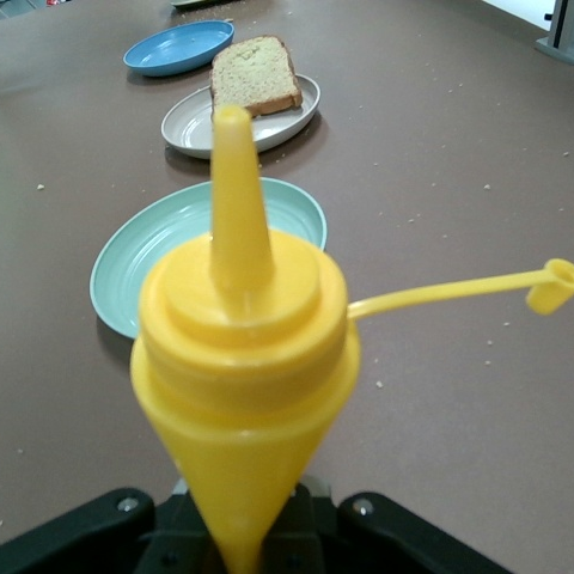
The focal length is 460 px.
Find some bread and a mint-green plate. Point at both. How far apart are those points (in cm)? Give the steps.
Bread: at (251, 74), depth ≈ 59.0 cm
Mint-green plate: at (177, 218), depth ≈ 44.5 cm
Difference across the image ≈ 21.4 cm
Depth difference = 59.0 - 44.5 = 14.5 cm
Straight-line distance = √(difference across the image² + depth difference²) = √(21.4² + 14.5²) = 25.8 cm
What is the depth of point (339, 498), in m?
0.249
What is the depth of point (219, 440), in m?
0.082
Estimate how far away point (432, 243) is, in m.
0.372
